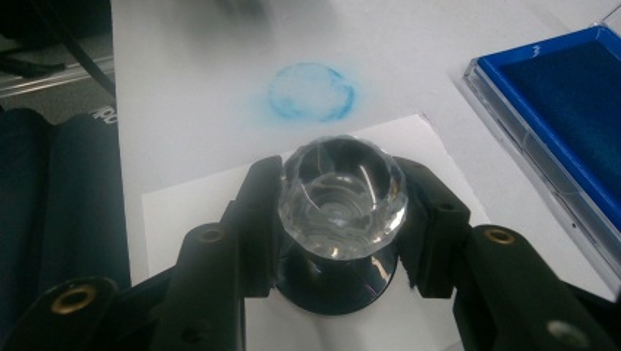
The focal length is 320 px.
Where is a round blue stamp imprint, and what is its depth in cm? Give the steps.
Pixel: (311, 91)
Edges: (270, 92), (353, 92)
Span in the image = 353 - 270 = 83 px
Actual span ≈ 4.8 cm
Distance = focal length × actual span / span in the image = 320 × 4.8 / 83 = 18.5 cm
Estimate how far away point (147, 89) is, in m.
0.183
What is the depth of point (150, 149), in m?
0.163
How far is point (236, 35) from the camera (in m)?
0.204
